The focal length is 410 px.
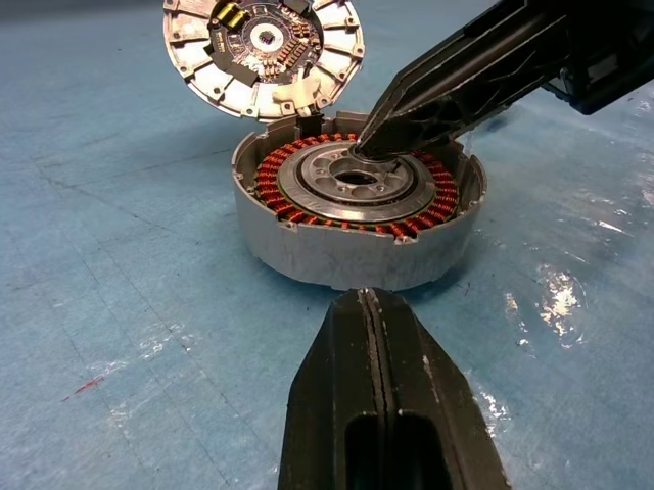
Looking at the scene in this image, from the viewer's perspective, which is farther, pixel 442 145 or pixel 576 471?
pixel 442 145

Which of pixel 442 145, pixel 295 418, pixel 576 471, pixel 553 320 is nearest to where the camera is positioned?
pixel 295 418

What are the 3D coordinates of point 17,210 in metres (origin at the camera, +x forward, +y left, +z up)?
(0.173, 0.136, 0.017)

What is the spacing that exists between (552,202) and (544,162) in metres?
0.04

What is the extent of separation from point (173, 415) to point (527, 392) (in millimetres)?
103

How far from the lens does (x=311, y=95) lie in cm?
18.4

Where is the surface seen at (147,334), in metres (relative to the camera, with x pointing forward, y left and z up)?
(0.130, 0.059, -0.028)

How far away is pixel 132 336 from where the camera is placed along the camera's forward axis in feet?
0.42

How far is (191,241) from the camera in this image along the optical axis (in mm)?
164

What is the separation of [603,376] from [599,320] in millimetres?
24

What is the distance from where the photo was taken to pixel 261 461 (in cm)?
10.3

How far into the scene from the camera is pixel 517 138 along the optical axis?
245 mm

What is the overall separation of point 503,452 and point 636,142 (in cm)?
23.5

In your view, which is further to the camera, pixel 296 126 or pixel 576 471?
pixel 296 126

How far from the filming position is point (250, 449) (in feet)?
0.34

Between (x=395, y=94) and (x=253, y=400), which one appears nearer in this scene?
(x=253, y=400)

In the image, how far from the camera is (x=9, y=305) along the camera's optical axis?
13.5cm

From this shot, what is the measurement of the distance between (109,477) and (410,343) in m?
0.08

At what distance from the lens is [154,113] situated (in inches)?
9.85

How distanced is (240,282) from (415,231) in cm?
6.6

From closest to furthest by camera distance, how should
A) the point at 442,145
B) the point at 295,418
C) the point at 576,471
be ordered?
the point at 295,418 → the point at 576,471 → the point at 442,145

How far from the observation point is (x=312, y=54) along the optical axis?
0.642 feet

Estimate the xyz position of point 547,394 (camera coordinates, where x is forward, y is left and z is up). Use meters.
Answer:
(0.119, -0.066, -0.044)
